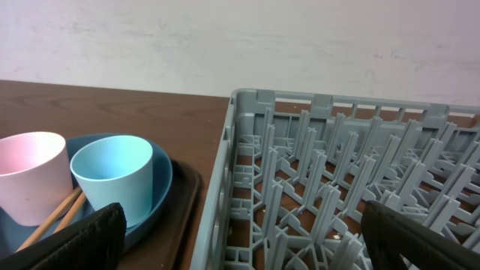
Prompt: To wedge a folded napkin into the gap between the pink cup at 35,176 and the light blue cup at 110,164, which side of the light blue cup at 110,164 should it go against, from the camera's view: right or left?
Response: left

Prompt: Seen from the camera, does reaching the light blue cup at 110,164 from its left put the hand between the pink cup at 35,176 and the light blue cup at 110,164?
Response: yes

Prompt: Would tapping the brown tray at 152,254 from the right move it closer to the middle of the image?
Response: no

